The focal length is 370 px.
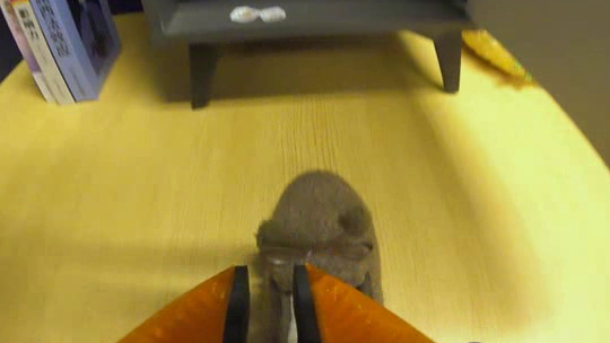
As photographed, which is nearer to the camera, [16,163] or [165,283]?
[165,283]

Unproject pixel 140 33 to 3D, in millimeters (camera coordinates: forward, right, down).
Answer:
(571, -294, -278)

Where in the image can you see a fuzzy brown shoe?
[319,227]

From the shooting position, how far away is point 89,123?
423 mm

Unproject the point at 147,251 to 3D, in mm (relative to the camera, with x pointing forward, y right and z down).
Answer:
(312, -141, 88)

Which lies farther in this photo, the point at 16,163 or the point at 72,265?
the point at 16,163

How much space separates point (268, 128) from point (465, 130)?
0.234 m

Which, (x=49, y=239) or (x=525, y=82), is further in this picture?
(x=525, y=82)

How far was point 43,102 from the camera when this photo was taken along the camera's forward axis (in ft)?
1.474

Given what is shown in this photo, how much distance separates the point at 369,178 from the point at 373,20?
0.185 m

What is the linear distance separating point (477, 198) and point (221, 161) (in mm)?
268

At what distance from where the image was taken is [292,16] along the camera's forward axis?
35.3 cm

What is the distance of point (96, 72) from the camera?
46.6 cm

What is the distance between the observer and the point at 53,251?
29.8 cm

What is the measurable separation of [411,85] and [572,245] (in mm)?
308

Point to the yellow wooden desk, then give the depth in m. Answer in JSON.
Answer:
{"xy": [81, 193], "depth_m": 0.346}

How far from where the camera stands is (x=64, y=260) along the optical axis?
11.58 inches

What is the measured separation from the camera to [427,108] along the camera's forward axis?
0.434m

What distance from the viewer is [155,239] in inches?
12.59
